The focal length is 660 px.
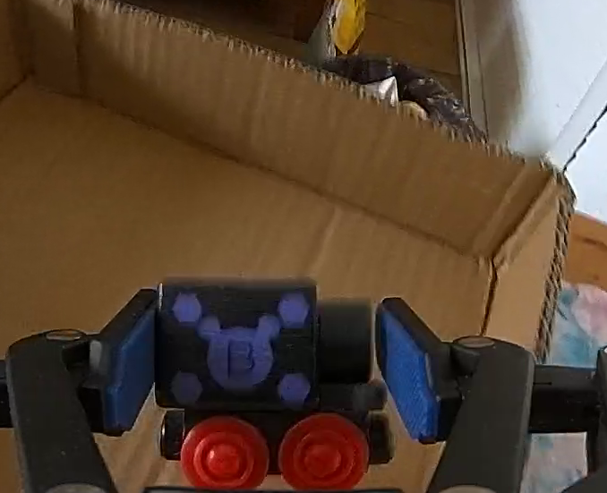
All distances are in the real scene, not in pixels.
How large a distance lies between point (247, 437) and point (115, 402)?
0.037 metres

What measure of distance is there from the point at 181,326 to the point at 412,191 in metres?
0.165

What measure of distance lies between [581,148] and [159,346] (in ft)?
2.243

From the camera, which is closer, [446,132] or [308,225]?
[446,132]

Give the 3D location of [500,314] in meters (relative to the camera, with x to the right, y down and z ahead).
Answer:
(0.077, 0.028, 0.254)

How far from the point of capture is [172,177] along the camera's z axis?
0.934 feet

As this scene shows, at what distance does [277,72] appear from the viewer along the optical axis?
0.250 meters

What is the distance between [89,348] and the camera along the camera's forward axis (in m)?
0.100

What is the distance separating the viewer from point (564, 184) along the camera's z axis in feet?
0.777

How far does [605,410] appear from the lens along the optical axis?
0.254 feet

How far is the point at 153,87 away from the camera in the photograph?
27.6 centimetres

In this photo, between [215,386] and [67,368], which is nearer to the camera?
[67,368]

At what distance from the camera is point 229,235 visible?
273 mm

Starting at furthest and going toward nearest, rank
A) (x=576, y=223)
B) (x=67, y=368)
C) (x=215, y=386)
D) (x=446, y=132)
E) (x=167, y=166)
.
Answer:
(x=576, y=223) → (x=167, y=166) → (x=446, y=132) → (x=215, y=386) → (x=67, y=368)

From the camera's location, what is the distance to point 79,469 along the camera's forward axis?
6.5 cm

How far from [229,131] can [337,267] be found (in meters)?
0.074

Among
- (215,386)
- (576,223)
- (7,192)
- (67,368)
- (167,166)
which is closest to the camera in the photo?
(67,368)

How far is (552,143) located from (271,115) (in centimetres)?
66.6

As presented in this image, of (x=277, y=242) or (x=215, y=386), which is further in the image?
(x=277, y=242)

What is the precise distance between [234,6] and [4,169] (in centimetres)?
98.3

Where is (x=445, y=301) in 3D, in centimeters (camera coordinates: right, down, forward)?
(5.9, 2.3, 27.3)

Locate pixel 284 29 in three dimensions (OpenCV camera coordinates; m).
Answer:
(-0.033, -0.389, 1.155)

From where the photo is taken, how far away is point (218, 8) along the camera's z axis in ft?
3.795
